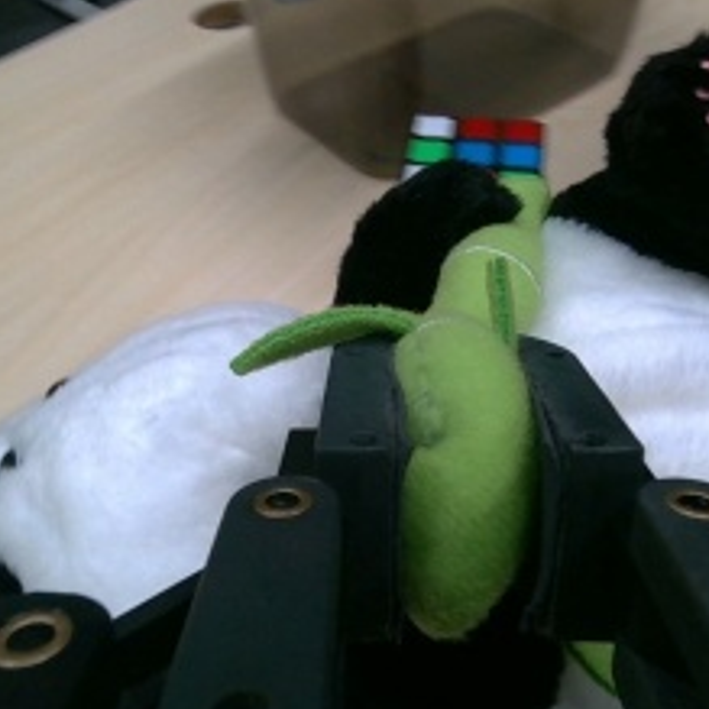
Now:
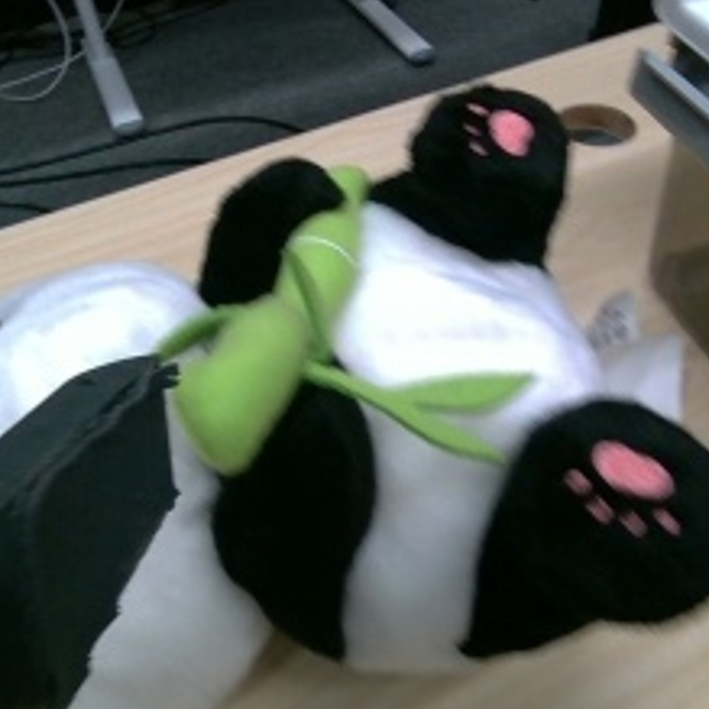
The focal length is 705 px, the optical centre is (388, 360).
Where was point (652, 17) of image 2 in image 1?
out of view
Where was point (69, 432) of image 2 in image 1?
on the gripper
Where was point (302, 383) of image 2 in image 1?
moved
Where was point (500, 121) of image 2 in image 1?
moved
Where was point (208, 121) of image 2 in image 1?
out of view
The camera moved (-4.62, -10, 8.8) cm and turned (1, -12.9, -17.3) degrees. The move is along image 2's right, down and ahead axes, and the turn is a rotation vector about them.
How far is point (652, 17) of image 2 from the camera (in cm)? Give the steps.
Match in image 1: out of view, so can't triangulate
Depth ≈ 152.8 cm
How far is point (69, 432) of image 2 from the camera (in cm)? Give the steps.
Match in image 1: it moves with the camera, so can't triangulate
Depth ≈ 7.4 cm
